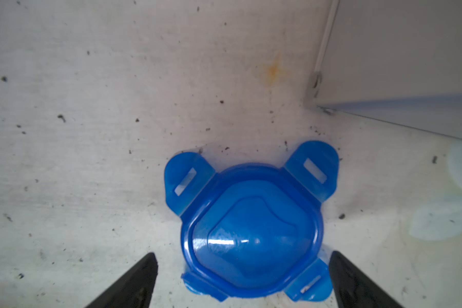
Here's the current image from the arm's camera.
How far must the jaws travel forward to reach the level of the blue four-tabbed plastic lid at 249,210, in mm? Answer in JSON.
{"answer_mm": 20}

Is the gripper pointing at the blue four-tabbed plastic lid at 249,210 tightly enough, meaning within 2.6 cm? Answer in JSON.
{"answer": true}

